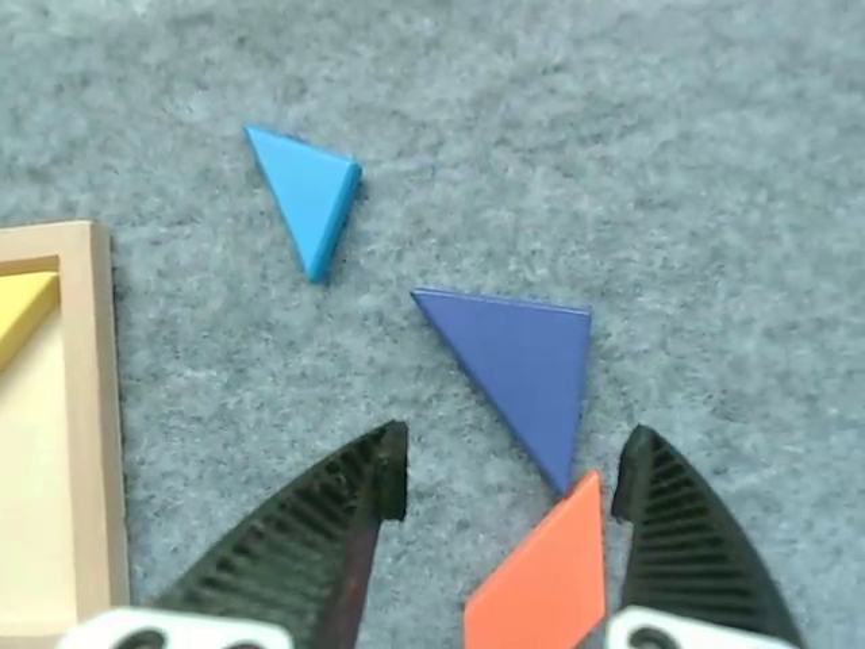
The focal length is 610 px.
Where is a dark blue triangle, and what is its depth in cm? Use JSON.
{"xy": [522, 357], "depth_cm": 15.4}
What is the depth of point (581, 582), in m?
0.150
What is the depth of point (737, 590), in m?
0.082
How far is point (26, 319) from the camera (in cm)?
17.0
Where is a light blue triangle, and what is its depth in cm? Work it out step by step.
Location: (307, 189)
Edge pixels: (278, 206), (362, 170)
Size in the image = √((362 - 278)² + (206 - 170)²) = 91 px
Physical size ≈ 2.4 cm
Distance = focal length × physical size / size in the image = 610 × 2.4 / 91 = 16.1 cm
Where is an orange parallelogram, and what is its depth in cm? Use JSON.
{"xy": [548, 575], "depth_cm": 15.1}
